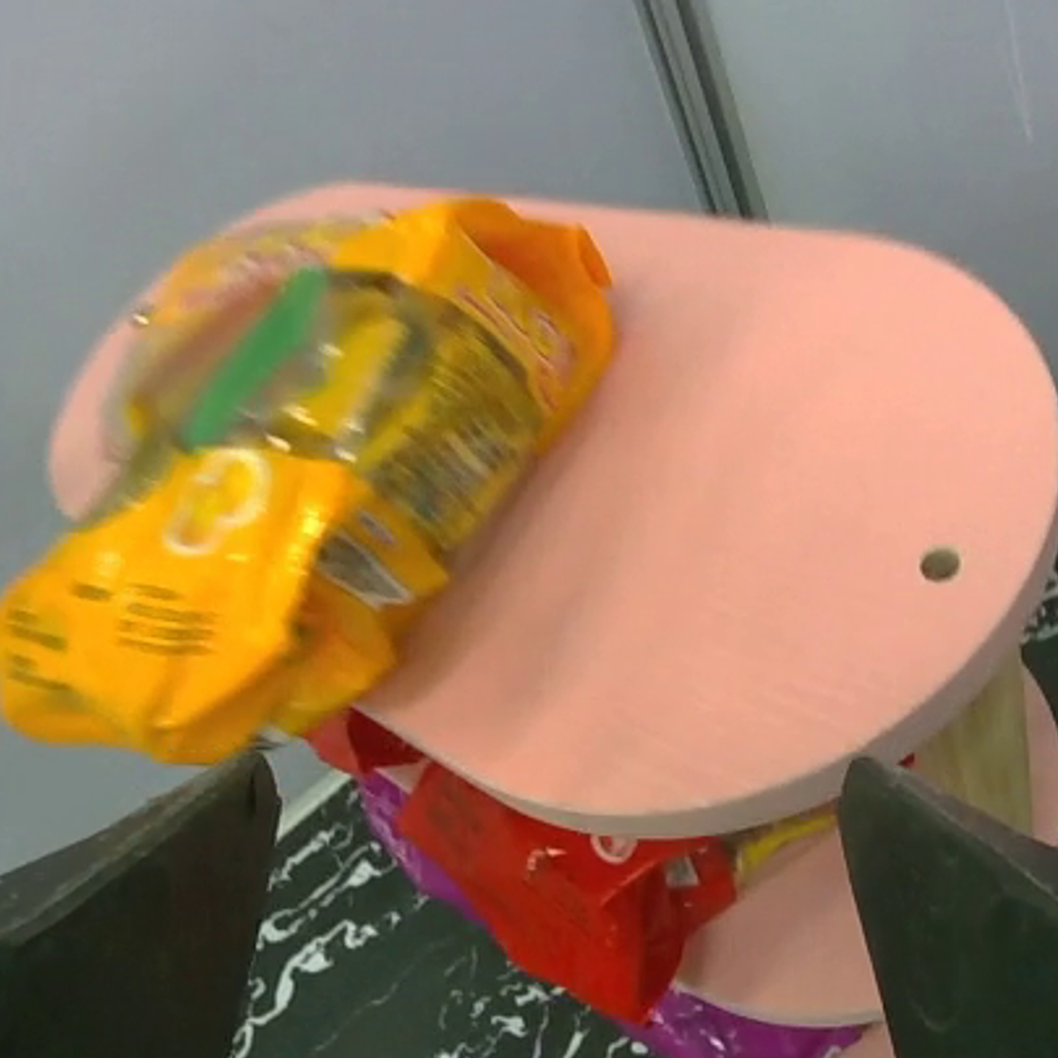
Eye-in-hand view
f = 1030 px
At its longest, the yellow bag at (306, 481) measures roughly 166 millimetres.
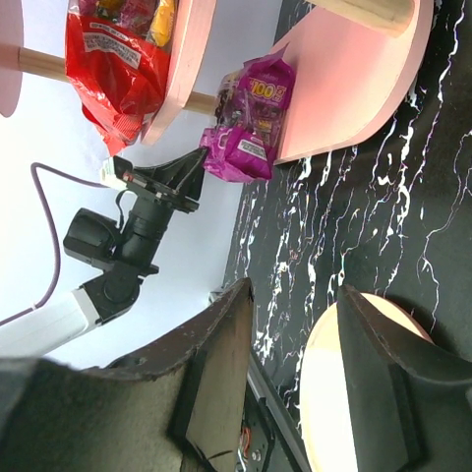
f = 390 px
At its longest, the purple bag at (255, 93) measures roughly 158 millimetres.
